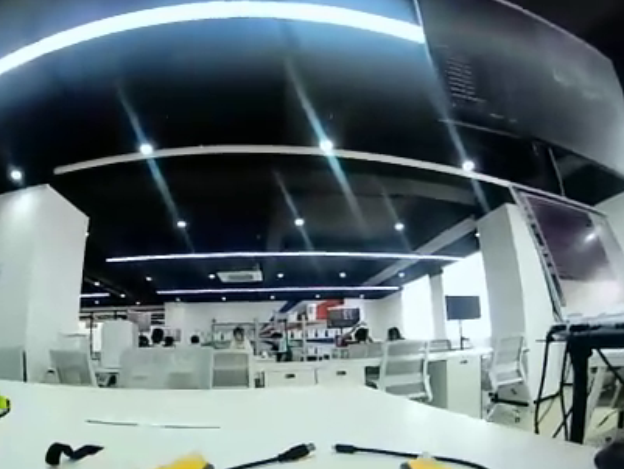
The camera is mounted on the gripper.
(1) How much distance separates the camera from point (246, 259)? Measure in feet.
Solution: approximately 17.5 feet
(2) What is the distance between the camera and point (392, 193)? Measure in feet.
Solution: approximately 13.7 feet
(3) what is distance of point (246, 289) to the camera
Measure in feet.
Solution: approximately 17.0 feet
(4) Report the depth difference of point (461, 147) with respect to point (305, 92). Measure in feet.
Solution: approximately 2.1 feet
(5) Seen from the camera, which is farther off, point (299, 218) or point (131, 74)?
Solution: point (299, 218)
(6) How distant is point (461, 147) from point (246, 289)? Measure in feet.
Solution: approximately 12.4 feet
